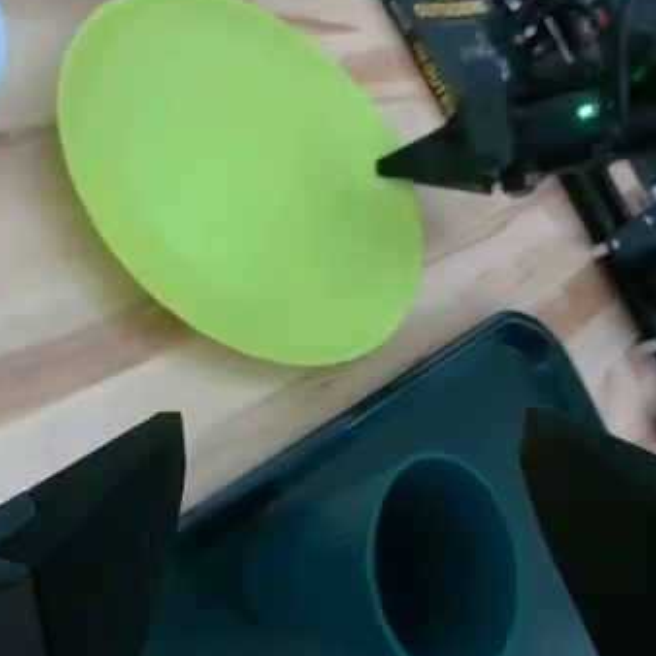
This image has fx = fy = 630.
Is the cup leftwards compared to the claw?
no
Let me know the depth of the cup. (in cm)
27.9
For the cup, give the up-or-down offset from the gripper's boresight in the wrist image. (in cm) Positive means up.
-15.1
